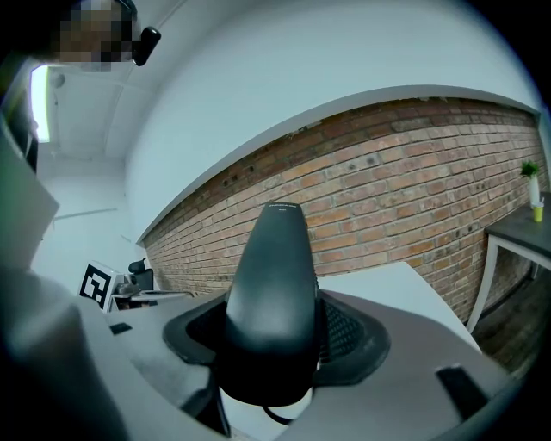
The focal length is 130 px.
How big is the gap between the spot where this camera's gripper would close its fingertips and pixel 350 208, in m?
0.51

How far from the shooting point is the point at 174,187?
2.372 feet

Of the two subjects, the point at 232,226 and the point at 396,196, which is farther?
the point at 232,226

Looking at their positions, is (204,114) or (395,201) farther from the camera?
(204,114)

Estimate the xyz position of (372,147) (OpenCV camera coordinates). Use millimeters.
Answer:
(389, -302, 414)

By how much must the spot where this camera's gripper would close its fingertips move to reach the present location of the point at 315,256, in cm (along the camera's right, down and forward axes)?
(18.8, 10.3, 46.8)

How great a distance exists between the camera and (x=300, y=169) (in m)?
0.54

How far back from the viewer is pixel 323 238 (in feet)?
1.80

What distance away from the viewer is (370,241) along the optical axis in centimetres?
47.2

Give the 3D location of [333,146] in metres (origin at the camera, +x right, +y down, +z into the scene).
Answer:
(0.240, -0.315, 0.474)

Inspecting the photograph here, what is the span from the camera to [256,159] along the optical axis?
618 mm

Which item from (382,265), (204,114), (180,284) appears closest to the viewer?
(382,265)

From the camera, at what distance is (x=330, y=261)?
0.55 meters

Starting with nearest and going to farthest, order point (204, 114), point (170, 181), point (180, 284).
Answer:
1. point (204, 114)
2. point (170, 181)
3. point (180, 284)

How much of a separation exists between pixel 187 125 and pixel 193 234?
2.536ft

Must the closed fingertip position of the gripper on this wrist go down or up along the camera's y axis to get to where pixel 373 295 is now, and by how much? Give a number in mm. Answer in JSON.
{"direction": "down", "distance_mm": 189}

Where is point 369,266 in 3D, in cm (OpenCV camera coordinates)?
(40.8, 19.3, 48.1)

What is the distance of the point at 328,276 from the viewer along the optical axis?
0.56 m

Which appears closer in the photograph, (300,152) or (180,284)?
(300,152)

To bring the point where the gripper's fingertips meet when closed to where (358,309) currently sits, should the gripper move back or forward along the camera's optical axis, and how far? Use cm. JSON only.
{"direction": "back", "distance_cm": 4.6}

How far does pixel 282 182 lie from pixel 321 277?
48.4 centimetres

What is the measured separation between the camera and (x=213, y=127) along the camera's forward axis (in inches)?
21.07

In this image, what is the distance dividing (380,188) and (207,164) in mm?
788

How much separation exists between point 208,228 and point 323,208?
2.377ft

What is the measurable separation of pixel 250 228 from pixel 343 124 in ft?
2.19

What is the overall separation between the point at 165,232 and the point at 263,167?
1269mm

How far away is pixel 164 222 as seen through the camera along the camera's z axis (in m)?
1.11
